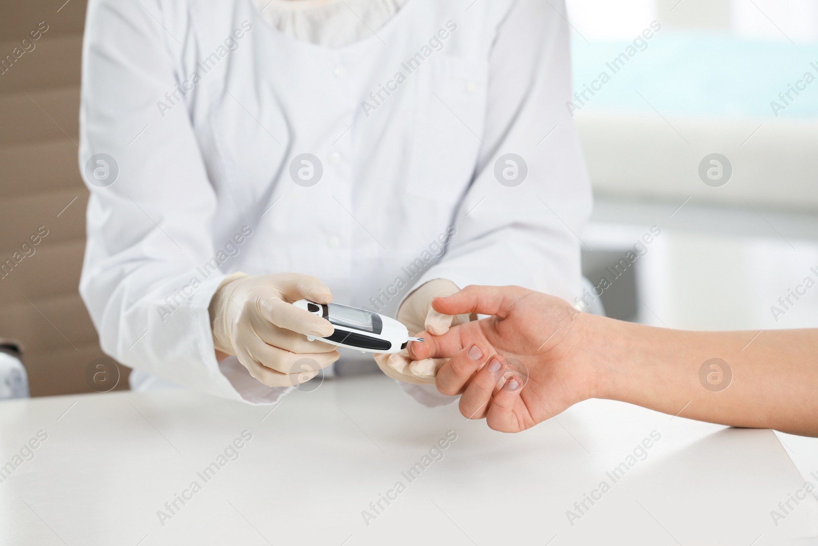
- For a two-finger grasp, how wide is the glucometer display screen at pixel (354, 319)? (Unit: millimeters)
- I'd estimate 16 mm.
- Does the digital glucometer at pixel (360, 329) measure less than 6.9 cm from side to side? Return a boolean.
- True
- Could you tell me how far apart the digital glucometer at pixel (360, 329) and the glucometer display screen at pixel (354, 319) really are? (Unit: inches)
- ~0.5 in
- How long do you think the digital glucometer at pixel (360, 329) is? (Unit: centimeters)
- Probably 11.3 cm.
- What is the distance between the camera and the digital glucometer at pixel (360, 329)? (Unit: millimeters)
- The camera is 792 mm from the digital glucometer at pixel (360, 329).
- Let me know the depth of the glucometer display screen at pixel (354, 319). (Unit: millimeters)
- It's 799 mm away.
